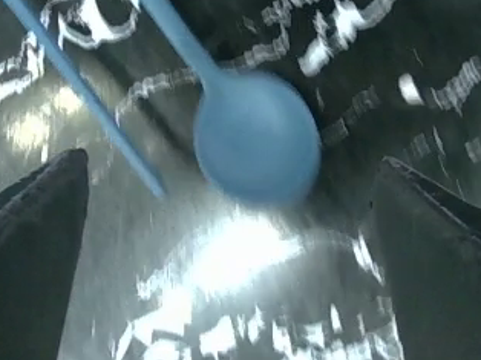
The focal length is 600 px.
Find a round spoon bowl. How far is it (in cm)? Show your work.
Position in the image: (256, 132)
Endpoints: (258, 72), (258, 202)
Apparent span = 202 - 72 = 130 px
Real span ≈ 4.3 cm
Depth = focal length · real span / apparent span = 600 · 4.3 / 130 = 19.8 cm
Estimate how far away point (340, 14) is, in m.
0.20
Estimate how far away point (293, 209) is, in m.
0.21
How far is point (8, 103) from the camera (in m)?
0.23
